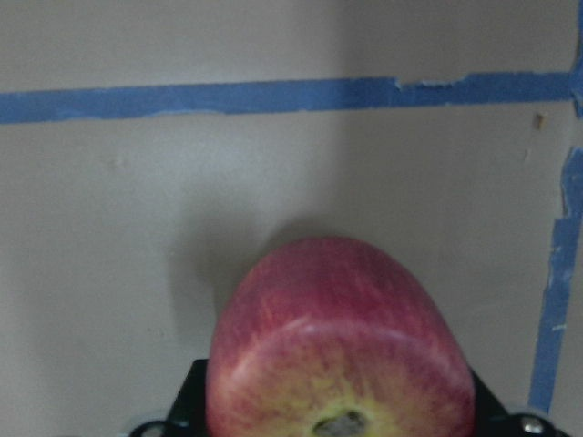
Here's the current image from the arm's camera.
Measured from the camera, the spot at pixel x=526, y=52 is 13.6 cm away.
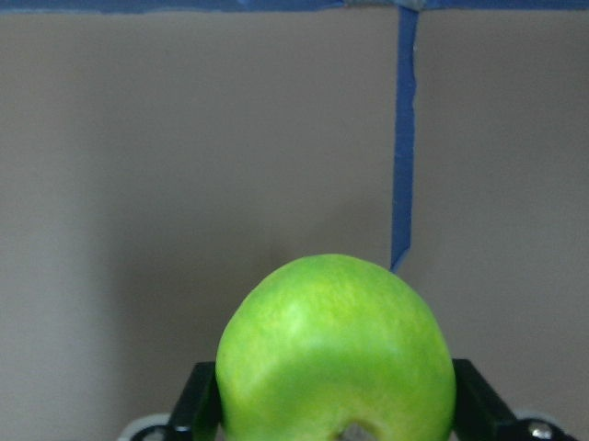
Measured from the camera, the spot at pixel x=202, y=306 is 21.2 cm away.
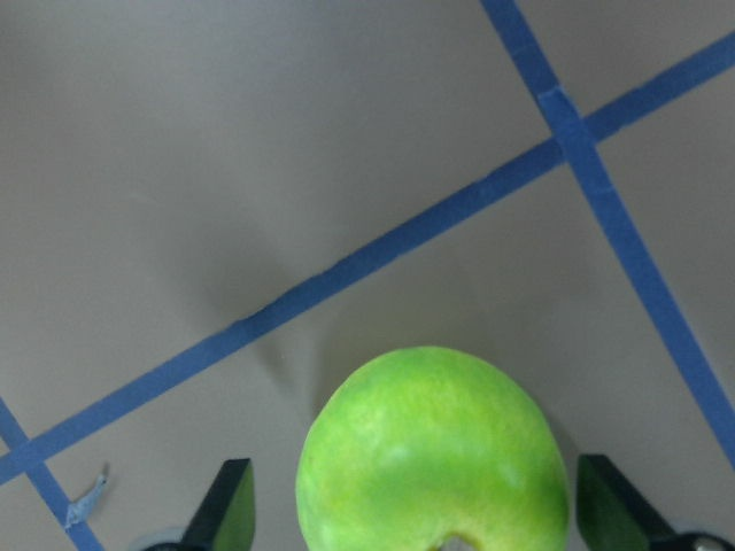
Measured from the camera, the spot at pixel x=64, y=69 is 18.8 cm away.
